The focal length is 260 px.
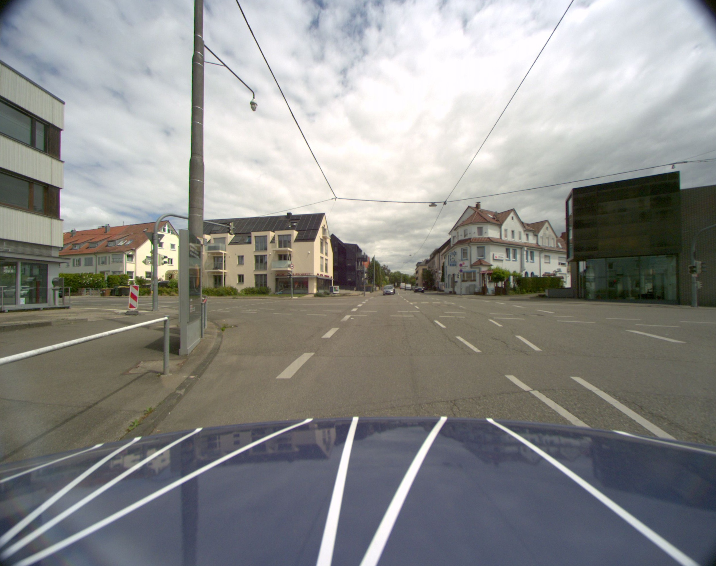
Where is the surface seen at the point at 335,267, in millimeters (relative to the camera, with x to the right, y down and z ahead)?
(-4684, -3130, 53837)

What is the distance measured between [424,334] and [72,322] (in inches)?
480

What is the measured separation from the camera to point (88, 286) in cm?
3776

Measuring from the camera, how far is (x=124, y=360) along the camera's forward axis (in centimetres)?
543

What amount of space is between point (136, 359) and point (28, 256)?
1258cm

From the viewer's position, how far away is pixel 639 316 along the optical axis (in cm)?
1214

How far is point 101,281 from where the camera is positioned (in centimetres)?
3884

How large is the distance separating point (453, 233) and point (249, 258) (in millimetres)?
32614

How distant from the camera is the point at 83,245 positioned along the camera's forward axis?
166 feet

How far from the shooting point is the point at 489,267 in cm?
3641

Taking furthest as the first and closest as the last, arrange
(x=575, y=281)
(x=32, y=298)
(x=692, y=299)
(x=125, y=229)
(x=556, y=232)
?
(x=125, y=229) > (x=556, y=232) > (x=575, y=281) > (x=692, y=299) > (x=32, y=298)

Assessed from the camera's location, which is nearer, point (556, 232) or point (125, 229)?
point (556, 232)

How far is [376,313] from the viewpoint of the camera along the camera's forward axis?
1348 centimetres

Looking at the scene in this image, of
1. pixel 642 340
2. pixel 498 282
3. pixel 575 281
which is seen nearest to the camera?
pixel 642 340

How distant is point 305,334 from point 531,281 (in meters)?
36.0

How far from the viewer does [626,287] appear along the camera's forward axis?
43.8 meters

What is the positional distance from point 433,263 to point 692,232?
2373 inches

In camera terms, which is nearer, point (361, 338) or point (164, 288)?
point (361, 338)

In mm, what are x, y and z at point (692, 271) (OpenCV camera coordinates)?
(23498, -756, 18541)

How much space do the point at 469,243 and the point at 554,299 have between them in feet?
42.0

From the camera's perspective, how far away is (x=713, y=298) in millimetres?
19088

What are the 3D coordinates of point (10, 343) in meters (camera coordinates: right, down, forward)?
(-8.65, 1.51, 6.40)

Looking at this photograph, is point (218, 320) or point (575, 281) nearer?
point (218, 320)
